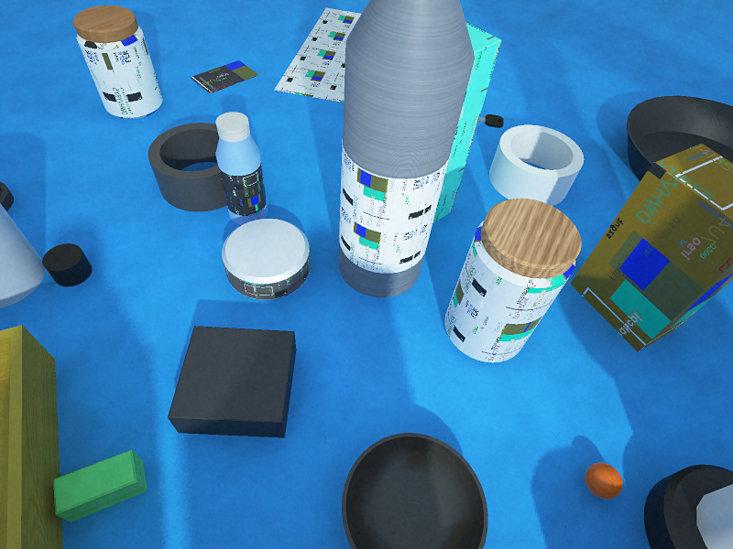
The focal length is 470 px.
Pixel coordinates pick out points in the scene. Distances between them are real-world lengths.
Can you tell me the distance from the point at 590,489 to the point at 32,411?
421mm

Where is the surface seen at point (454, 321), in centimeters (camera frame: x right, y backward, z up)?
(8.0, -42.4, -4.3)

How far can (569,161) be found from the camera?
575 millimetres

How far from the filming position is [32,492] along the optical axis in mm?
306

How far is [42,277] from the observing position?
1.510ft

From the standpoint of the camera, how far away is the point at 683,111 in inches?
26.84

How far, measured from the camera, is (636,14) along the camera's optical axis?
0.957m

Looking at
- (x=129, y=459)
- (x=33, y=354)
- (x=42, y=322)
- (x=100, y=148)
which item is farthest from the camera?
(x=100, y=148)

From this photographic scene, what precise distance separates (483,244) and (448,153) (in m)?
0.076

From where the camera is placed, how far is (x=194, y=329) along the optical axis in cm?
39.8

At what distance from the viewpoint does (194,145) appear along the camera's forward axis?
0.563m

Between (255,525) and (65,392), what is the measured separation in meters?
0.198

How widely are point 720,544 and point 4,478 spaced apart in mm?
504

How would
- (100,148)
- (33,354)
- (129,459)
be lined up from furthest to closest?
(100,148), (33,354), (129,459)

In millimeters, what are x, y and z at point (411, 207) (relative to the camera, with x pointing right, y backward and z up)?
(37, -379, 54)

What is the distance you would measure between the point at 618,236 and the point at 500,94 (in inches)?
15.34

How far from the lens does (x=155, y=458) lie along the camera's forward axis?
14.36 inches

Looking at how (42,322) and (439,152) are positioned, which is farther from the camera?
(42,322)

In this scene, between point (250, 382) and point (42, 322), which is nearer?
point (250, 382)

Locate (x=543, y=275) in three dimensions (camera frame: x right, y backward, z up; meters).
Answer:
(0.126, -0.334, -0.001)

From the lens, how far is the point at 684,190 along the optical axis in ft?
1.183

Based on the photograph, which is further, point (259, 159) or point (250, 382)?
point (259, 159)

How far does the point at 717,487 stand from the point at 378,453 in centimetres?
25.1
